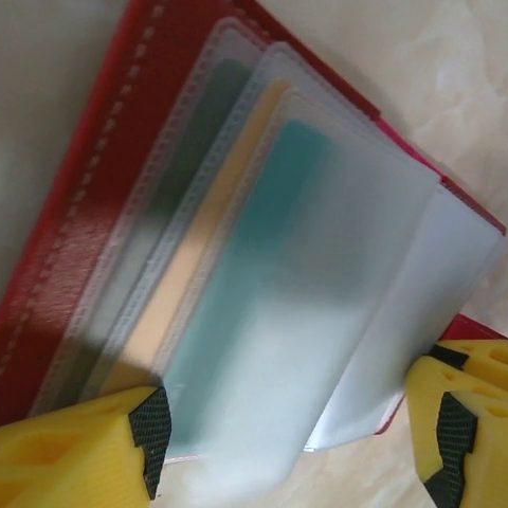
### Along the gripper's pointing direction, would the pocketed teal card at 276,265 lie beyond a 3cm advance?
No

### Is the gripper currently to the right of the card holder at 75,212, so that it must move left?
Yes

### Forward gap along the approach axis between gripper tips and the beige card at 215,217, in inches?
0.3in

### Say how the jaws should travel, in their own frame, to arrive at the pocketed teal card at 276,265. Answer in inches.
Left 0.3in, then up 1.1in, then forward 0.6in

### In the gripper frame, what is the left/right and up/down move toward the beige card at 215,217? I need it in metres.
Left 0.018m, then up 0.043m

